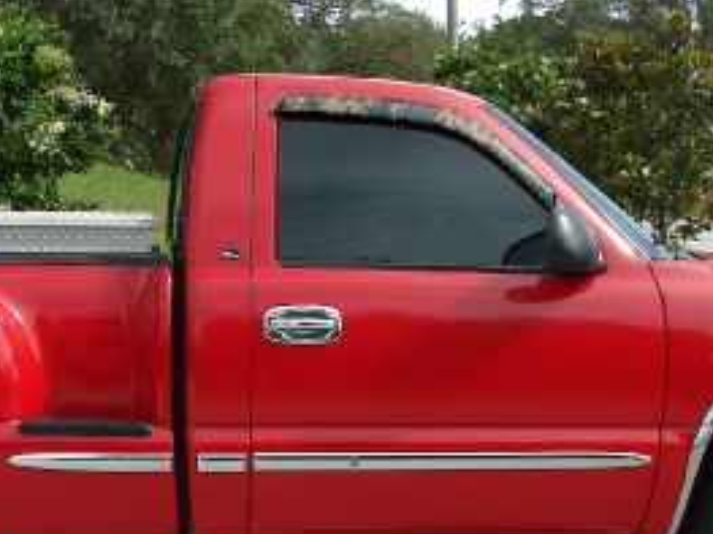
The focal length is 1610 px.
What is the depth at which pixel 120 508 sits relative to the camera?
5.16 meters

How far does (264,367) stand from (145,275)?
1.63ft

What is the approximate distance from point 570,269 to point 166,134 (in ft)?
144

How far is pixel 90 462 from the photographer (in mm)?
5099

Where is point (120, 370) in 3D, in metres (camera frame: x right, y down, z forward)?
(-0.76, 0.33, 5.19)

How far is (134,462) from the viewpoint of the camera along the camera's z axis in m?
5.12

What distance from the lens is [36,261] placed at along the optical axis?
5209mm

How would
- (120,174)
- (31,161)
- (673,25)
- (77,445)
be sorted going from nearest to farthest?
(77,445)
(31,161)
(673,25)
(120,174)

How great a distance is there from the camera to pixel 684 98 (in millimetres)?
14236

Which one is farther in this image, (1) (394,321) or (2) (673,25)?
(2) (673,25)

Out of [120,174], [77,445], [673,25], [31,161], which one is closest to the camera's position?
[77,445]

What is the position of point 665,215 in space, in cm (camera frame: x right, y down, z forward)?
(266, -43, 1426)

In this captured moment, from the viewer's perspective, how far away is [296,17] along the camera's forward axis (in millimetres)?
59801

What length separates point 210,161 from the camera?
5.39 meters

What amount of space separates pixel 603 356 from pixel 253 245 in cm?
119

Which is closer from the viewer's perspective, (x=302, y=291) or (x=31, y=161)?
(x=302, y=291)

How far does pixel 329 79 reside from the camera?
554cm

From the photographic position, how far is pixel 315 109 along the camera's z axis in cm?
550

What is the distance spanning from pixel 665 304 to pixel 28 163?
730cm

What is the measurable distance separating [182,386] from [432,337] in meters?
0.82

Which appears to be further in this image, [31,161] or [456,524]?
[31,161]

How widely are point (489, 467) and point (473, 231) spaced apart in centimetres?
79

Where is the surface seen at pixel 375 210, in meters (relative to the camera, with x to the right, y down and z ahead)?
(0.06, -0.19, 5.42)
